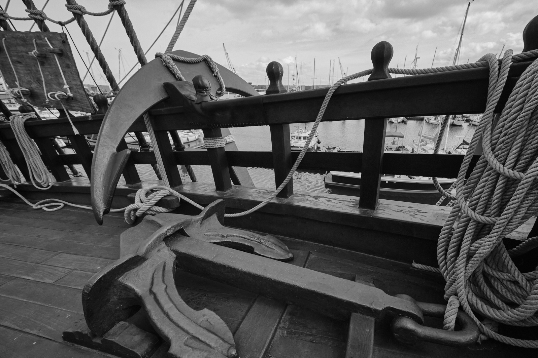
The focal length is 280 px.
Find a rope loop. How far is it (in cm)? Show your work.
Pixel: (145, 204)
Endpoints: (124, 217), (168, 191)
Span in the image = sqrt((168 - 124)^2 + (217 - 191)^2) = 51 px
True span ≈ 28.7 cm
Depth = focal length * true span / span in the image = 280 * 28.7 / 51 = 157.6 cm
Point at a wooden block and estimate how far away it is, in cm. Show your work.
Pixel: (116, 341)
Endpoints: (62, 333), (158, 346)
Span in the image = sqrt((158 - 62)^2 + (346 - 333)^2) = 97 px
True span ≈ 34.2 cm
Depth = focal length * true span / span in the image = 280 * 34.2 / 97 = 98.7 cm
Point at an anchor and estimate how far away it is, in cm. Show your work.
Pixel: (237, 271)
Endpoints: (97, 274), (470, 319)
Span in the image = sqrt((470 - 97)^2 + (319 - 274)^2) = 376 px
True span ≈ 134.3 cm
Depth = focal length * true span / span in the image = 280 * 134.3 / 376 = 100.0 cm
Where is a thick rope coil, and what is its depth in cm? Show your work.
Pixel: (31, 152)
Endpoints: (15, 114), (45, 189)
Span in the image = sqrt((45 - 15)^2 + (189 - 114)^2) = 81 px
True span ≈ 65.5 cm
Depth = focal length * true span / span in the image = 280 * 65.5 / 81 = 226.4 cm
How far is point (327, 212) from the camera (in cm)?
143.4
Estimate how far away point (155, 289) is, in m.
0.987
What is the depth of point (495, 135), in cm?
95.7
